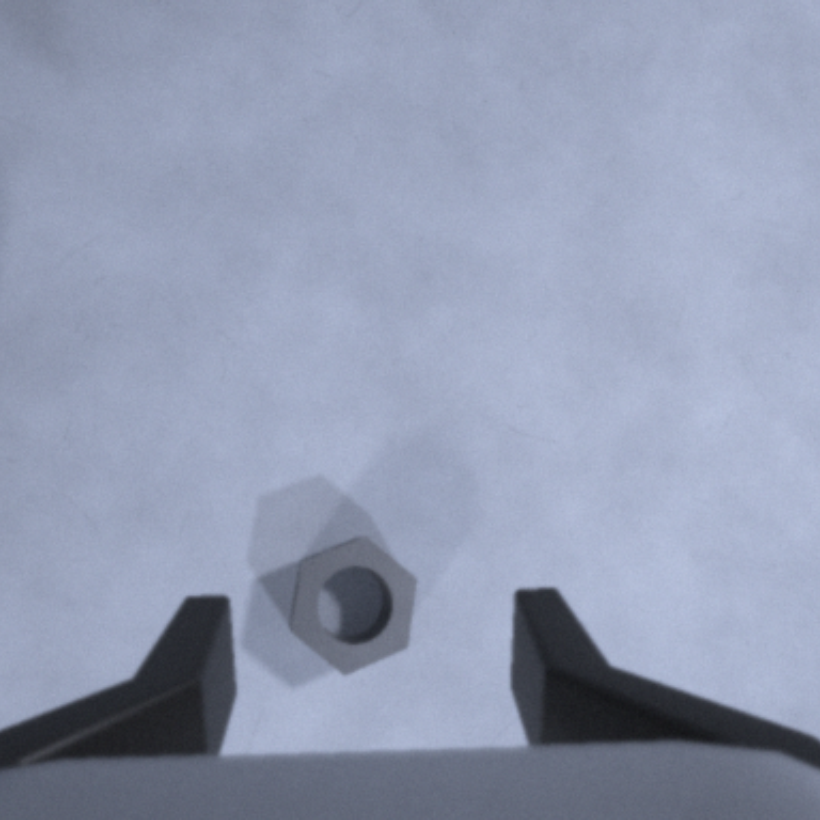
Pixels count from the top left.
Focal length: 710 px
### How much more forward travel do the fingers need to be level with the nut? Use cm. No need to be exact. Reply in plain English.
Around 10 cm to go.

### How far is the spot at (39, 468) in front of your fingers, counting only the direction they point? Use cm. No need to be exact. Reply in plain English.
I'd say 13 cm.

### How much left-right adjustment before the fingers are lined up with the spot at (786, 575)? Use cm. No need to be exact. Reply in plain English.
Roughly 17 cm to the right for the spot at (786, 575).

